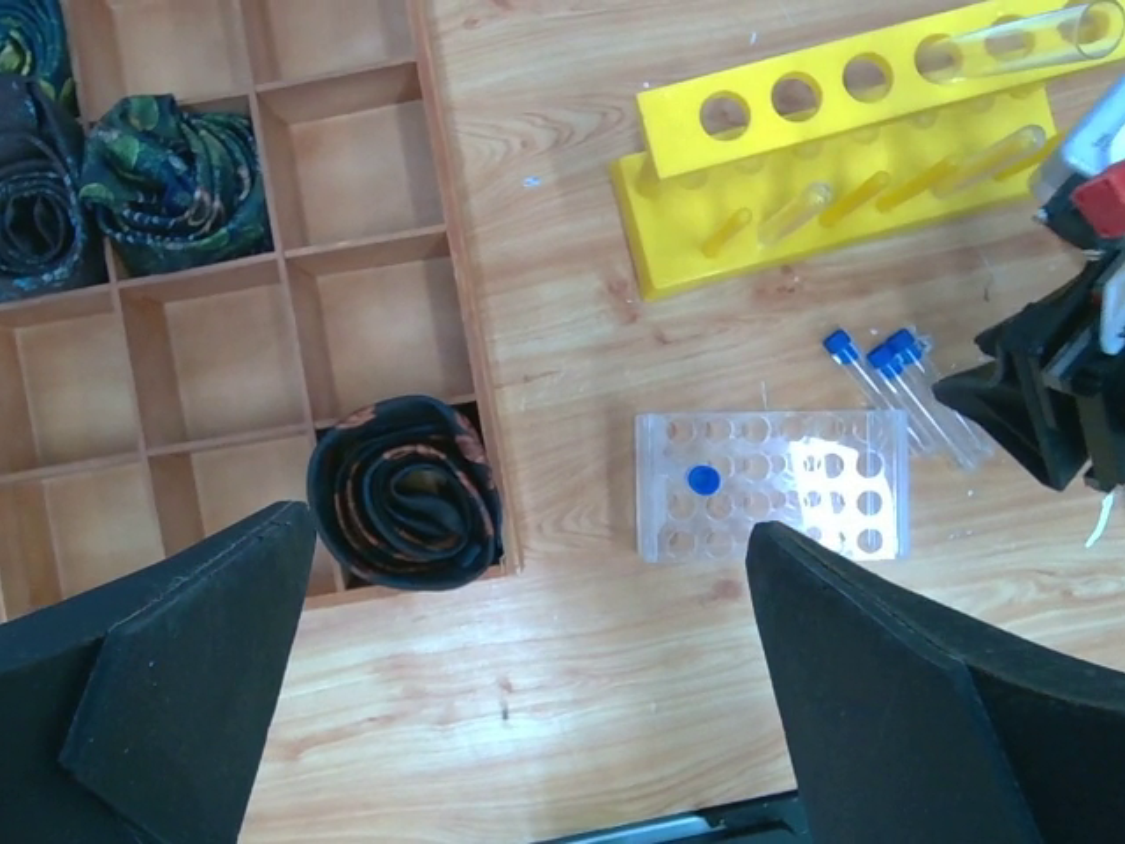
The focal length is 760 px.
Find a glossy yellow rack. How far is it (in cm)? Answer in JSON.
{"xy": [892, 153], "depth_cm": 39.9}
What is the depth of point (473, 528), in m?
0.361
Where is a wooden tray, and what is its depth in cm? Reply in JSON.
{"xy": [152, 387], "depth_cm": 38.7}
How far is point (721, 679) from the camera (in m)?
0.414
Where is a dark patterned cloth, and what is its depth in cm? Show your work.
Location: (405, 502)
Endpoints: (375, 405), (432, 590)
Size in pixels = sqrt((432 - 375)**2 + (590 - 405)**2) = 194 px
Actual size ~ 8.9 cm
Distance from the camera = focal length * actual size / size in pixels = 760 * 8.9 / 194 = 34.9 cm
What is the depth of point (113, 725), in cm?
8.1
